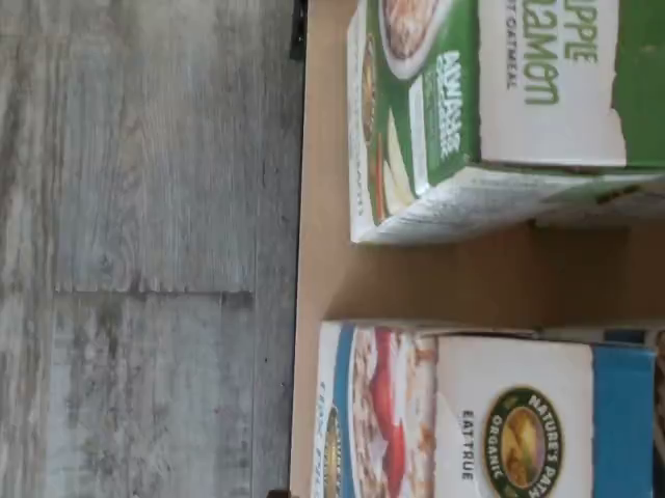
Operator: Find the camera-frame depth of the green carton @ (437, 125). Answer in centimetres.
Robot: 18.6 centimetres
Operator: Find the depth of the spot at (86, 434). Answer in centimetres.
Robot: 41.5 centimetres
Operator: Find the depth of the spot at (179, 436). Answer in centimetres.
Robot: 42.2 centimetres
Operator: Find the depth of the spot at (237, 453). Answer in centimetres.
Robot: 42.4 centimetres
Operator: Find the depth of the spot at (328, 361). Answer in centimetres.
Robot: 30.2 centimetres
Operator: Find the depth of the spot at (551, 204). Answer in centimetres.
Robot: 22.3 centimetres
